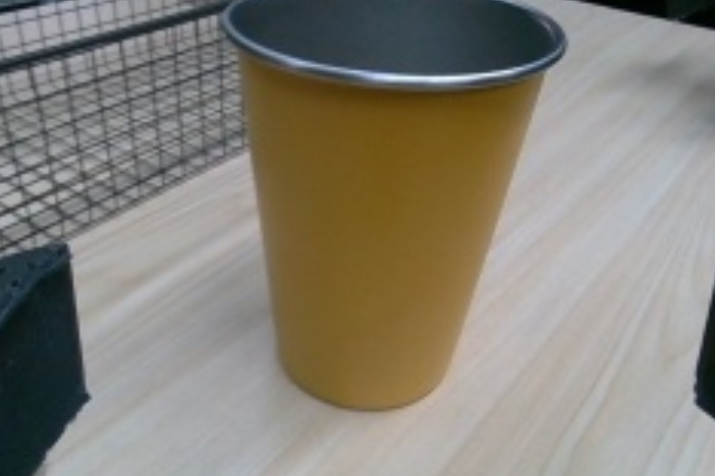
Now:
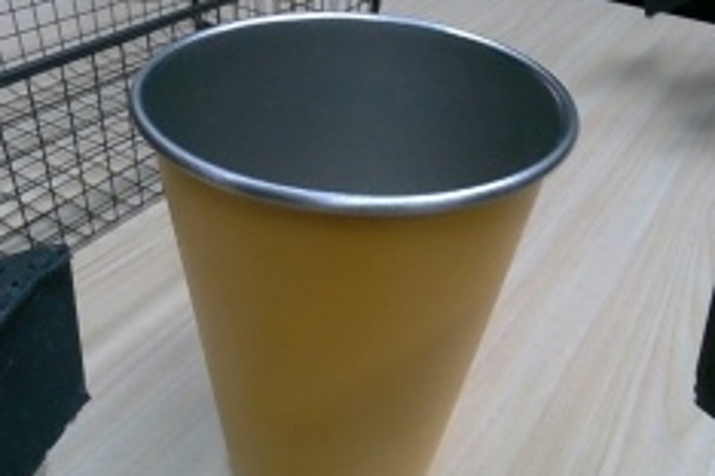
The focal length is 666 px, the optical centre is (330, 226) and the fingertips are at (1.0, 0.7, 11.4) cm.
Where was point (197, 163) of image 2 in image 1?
[270, 54]
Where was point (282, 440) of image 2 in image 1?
[322, 312]
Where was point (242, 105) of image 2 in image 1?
[300, 48]
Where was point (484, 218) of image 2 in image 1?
[491, 102]
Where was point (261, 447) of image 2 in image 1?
[304, 322]
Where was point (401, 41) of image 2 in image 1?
[430, 0]
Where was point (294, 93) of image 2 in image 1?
[343, 42]
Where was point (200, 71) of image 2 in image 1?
[267, 14]
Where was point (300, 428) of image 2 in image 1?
[338, 298]
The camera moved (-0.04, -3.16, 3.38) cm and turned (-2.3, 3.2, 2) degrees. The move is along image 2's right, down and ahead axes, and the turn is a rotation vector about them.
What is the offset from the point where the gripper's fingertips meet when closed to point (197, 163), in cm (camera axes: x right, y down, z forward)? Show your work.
Match in image 1: (270, 54)
Lens distortion: small
Without the rotation = (270, 54) rotated by (2.3, -3.2, -2) degrees = (225, 27)
Parallax in y = 27 - 163 = -136 px
Pixels from centre = 27 - 226 = -199 px
Depth = (focal length * move down - pixels from centre * move ahead) / parallax = (666 * (-3.16) - (-199) * 3.38) / (-136) = (-2104.56 - (-672.62)) / (-136) = -1431.94 / (-136) = 10.5 cm
Right of the camera = (x - centre x) * depth / focal length = (197 - 330) * 10.5 / 666 = -2.1 cm
Down from the camera = (y - centre y) * depth / focal length = (163 - 226) * 10.5 / 666 = -1.0 cm
Offset = (right, down, depth) - fingertips = (-2.1, -1.0, 10.5) - (1.0, 0.7, 11.4) = (-3.1, -1.7, -0.9) cm
Between the fingers? no
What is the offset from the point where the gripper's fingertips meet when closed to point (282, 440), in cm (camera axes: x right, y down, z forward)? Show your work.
Match in image 1: (322, 312)
Lens distortion: small
Without the rotation = (322, 312) rotated by (2.3, -3.2, -2) degrees = (287, 286)
Parallax in y = 286 - 440 = -154 px
Pixels from centre = 286 - 226 = 60 px
Depth = (focal length * move down - pixels from centre * move ahead) / parallax = (666 * (-3.16) - 60 * 3.38) / (-154) = (-2104.56 - 202.8) / (-154) = -2307.36 / (-154) = 15.0 cm
Right of the camera = (x - centre x) * depth / focal length = (282 - 330) * 15.0 / 666 = -1.1 cm
Down from the camera = (y - centre y) * depth / focal length = (440 - 226) * 15.0 / 666 = 4.8 cm
Offset = (right, down, depth) - fingertips = (-1.1, 4.8, 15.0) - (1.0, 0.7, 11.4) = (-2.1, 4.1, 3.6) cm
Between the fingers? no
